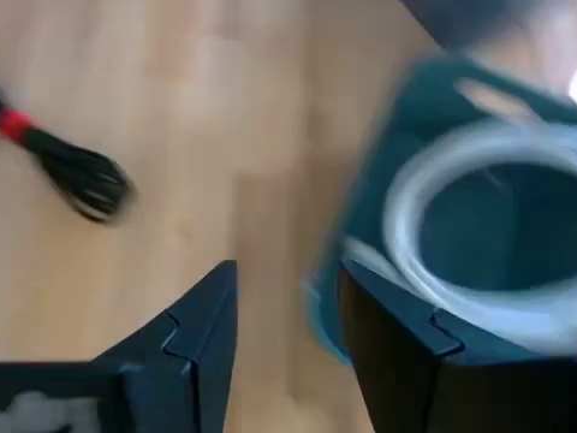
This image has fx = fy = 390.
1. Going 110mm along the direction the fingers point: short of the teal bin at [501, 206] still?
Yes
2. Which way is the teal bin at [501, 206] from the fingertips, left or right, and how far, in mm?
Looks like 172mm right.
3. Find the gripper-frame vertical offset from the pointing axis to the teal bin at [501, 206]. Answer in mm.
Shift 40mm down.
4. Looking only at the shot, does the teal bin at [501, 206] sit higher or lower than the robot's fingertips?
The teal bin at [501, 206] is higher in the shot.
